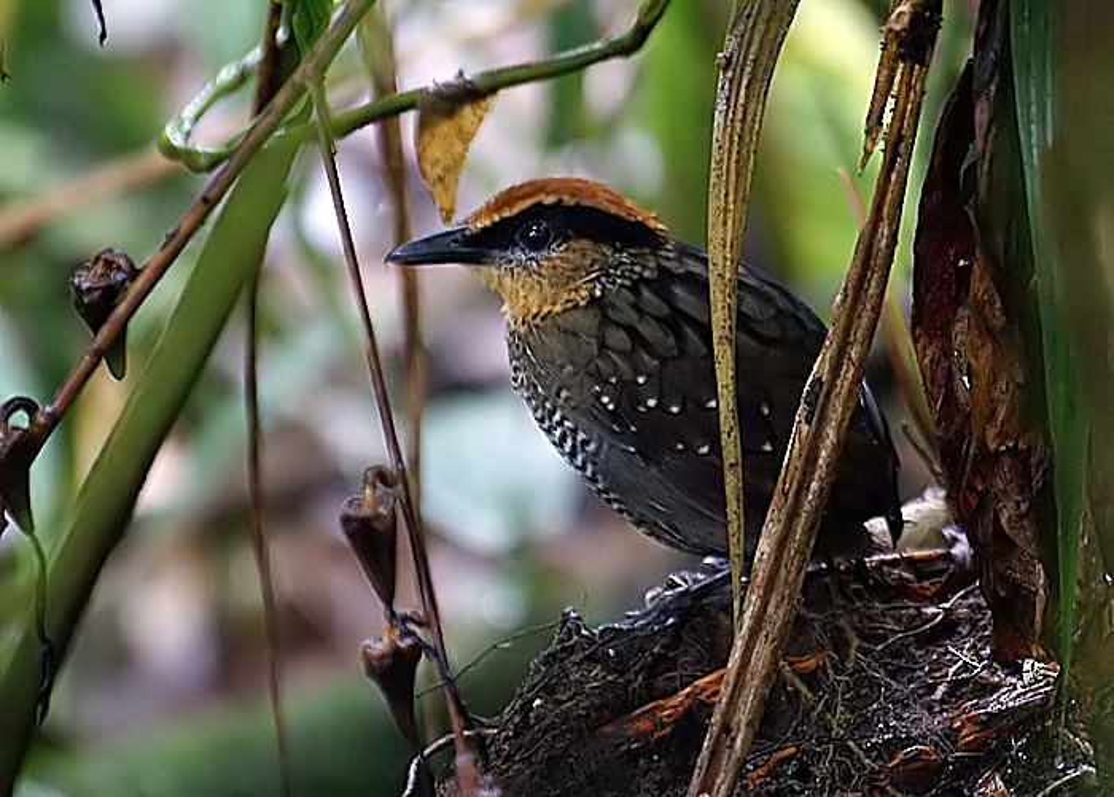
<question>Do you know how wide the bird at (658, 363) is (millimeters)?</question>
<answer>72 millimeters</answer>
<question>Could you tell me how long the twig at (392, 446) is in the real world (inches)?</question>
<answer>It comes to about 6.1 inches.</answer>
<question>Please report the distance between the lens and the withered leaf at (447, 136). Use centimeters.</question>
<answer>Its depth is about 64.2 centimeters.</answer>
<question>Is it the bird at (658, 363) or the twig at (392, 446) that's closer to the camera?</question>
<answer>It looks like the twig is nearer.</answer>
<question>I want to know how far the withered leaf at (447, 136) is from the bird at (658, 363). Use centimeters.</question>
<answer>Close to 10.9 centimeters.</answer>
